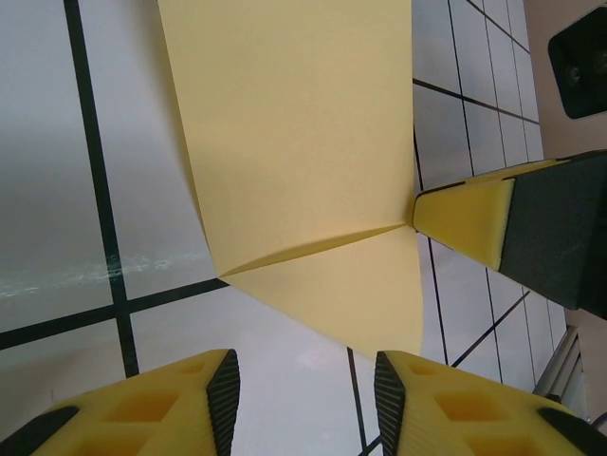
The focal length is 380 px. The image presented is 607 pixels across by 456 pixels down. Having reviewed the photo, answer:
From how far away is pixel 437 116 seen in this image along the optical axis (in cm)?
28.1

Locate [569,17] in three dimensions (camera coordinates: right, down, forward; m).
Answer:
(0.398, -0.316, 0.553)

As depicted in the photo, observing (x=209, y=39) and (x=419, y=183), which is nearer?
(x=209, y=39)

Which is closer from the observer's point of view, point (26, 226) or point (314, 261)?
point (26, 226)

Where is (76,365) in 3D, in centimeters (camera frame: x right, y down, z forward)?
(-6.0, 3.6, 10.0)

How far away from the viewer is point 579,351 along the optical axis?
0.587 m

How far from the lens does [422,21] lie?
0.277m

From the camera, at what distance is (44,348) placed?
0.311 ft

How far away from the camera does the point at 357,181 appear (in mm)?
159

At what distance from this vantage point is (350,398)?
0.588 feet

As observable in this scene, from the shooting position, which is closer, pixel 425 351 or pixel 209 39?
pixel 209 39

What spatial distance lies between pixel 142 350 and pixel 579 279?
15.6 centimetres

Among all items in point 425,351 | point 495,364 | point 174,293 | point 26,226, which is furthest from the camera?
point 495,364

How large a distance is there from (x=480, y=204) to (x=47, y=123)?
5.66 inches

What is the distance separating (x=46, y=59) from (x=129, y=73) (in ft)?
0.073

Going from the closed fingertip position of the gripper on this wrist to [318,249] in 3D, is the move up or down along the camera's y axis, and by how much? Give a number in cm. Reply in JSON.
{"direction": "up", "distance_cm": 2.6}

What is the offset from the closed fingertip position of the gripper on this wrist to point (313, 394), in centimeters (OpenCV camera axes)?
(0.4, 3.7, 6.8)

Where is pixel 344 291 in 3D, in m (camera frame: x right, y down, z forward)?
(0.020, 0.028, 0.170)

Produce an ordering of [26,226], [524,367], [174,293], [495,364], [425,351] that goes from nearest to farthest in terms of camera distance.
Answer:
[26,226], [174,293], [425,351], [495,364], [524,367]

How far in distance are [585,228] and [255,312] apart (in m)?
0.127

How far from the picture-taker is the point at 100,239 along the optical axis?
0.107m

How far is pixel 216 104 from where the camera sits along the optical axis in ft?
0.433

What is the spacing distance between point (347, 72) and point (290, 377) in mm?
124

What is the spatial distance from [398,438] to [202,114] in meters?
0.113

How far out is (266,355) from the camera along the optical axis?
0.146 metres

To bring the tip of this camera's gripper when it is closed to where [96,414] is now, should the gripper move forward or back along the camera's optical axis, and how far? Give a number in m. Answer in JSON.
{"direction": "back", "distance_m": 0.031}

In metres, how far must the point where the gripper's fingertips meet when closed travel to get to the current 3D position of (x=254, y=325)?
0.053
